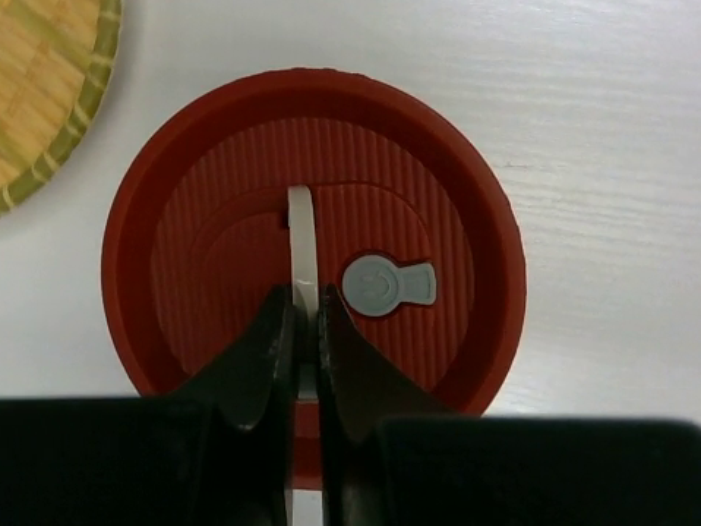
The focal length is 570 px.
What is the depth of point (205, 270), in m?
0.159
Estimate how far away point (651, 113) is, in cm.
18.8
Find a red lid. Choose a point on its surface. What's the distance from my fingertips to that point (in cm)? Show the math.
Where the fingertips would meet: at (305, 300), depth: about 14.9 cm
Red lid: at (195, 248), depth: about 15.8 cm
Forward = object depth - fingertip depth = 15.8 - 14.9 = 0.9 cm
Right of the fingertips: about -3.0 cm
Down from the fingertips: about -1.3 cm
Total distance = sqrt(forward^2 + right^2 + down^2) = sqrt(0.9^2 + (-3.0)^2 + (-1.3)^2) = 3.4 cm
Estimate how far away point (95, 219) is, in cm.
22.9
